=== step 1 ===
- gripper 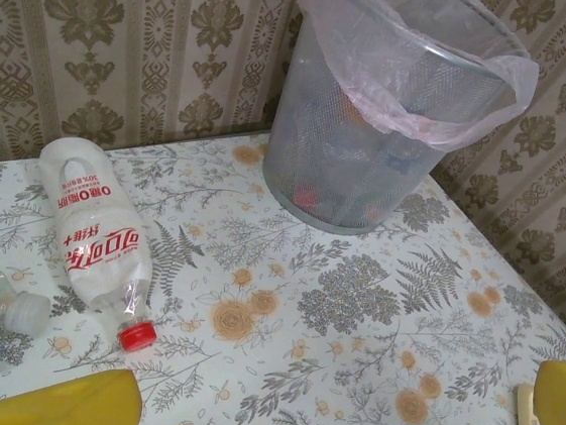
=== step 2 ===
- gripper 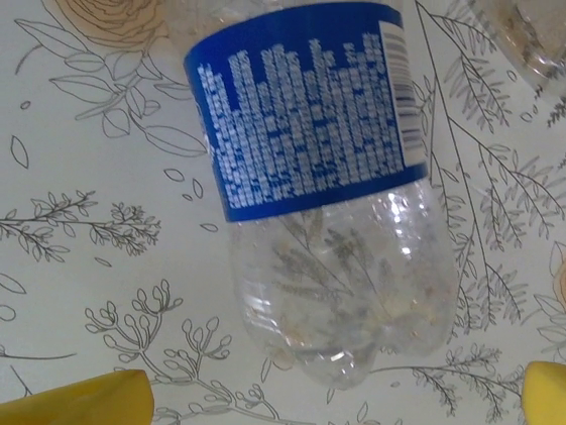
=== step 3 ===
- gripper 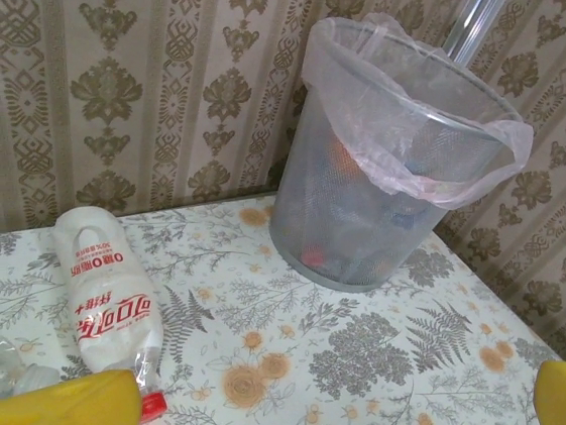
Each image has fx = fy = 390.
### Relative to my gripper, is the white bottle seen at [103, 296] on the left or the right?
left

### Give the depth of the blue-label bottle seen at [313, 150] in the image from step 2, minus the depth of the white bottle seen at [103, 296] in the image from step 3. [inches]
-11.1

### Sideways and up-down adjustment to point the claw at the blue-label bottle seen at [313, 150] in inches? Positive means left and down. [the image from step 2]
0.2, -2.1

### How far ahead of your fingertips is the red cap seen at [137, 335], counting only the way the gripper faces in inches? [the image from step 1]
8.1

